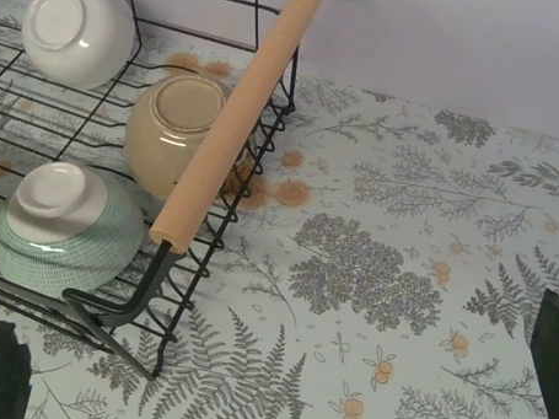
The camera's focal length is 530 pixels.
relative to the tan bowl near (177, 135), is the mint bowl near (68, 227) left or right in the picture? Format: JSON
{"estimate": "left"}

To get to the tan bowl near (177, 135), does the mint bowl near (68, 227) need to travel up or down in the frame? Format: JSON
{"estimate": "up"}

